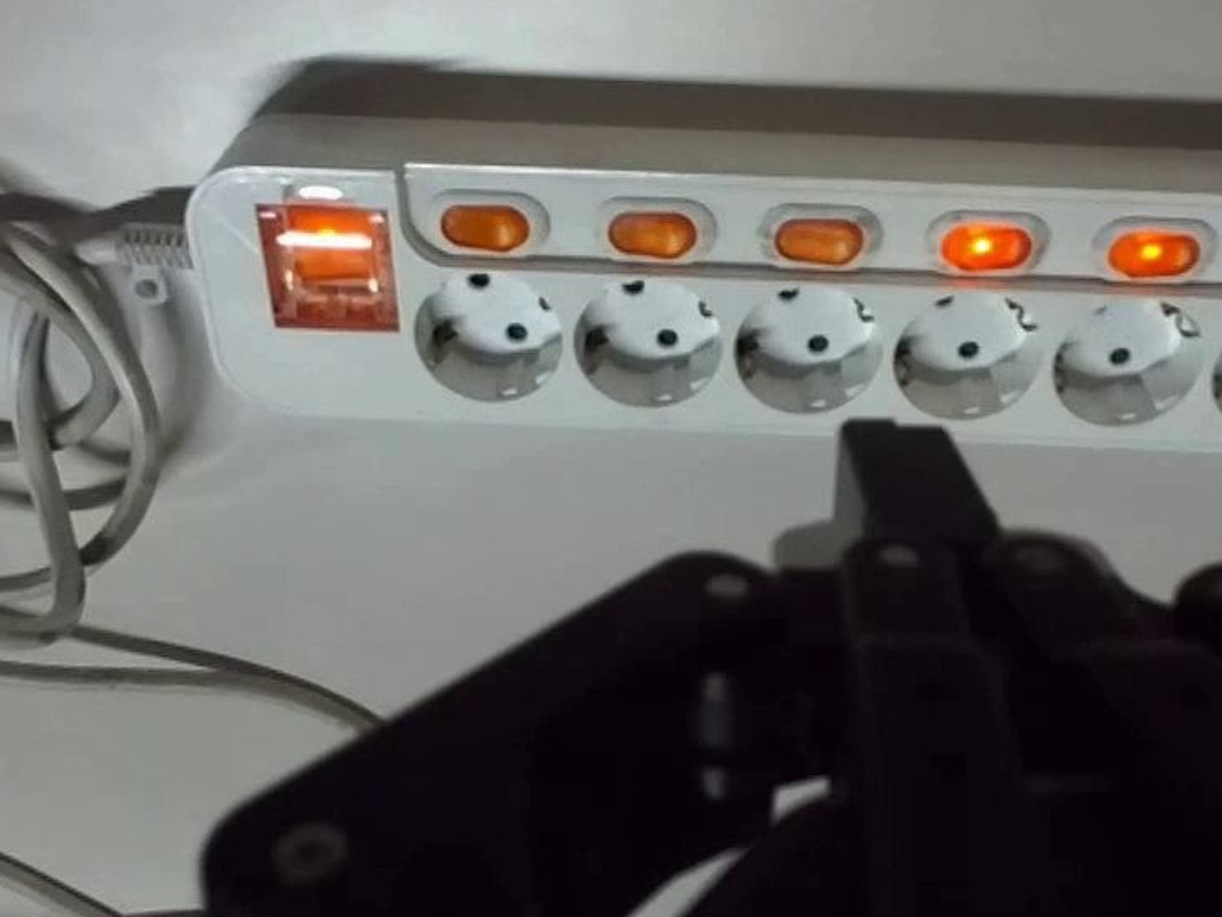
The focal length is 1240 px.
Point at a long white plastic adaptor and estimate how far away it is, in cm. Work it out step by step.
Position in the image: (903, 235)
Edge pixels: (803, 432), (815, 137)
Span in the image = sqrt((815 - 803)^2 + (432 - 137)^2) = 295 px
Real span ≈ 8.0 cm
Depth = focal length * real span / span in the image = 1240 * 8.0 / 295 = 33.6 cm
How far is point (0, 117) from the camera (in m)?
0.337
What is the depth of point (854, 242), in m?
0.312
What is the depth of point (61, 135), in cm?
33.9
